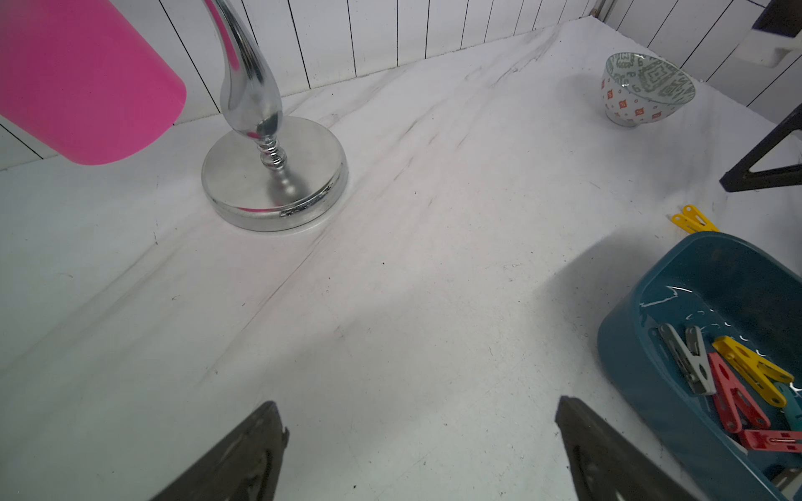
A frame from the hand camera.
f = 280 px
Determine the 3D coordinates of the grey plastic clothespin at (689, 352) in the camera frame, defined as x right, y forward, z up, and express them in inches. (9.7, 9.7, -3.3)
